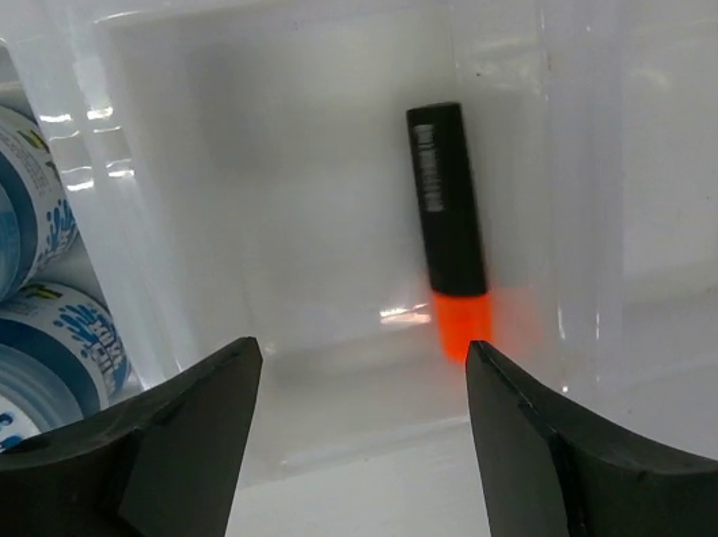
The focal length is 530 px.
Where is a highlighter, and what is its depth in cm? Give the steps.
Pixel: (437, 132)
Endpoints: (422, 236), (479, 228)
Apparent span = sqrt((479 - 422)**2 + (236 - 228)**2) = 58 px
Real span ~ 2.3 cm
Distance = focal length * real span / apparent span = 530 * 2.3 / 58 = 21.0 cm
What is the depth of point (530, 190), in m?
0.220
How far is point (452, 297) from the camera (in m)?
0.216
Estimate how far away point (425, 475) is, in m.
0.271
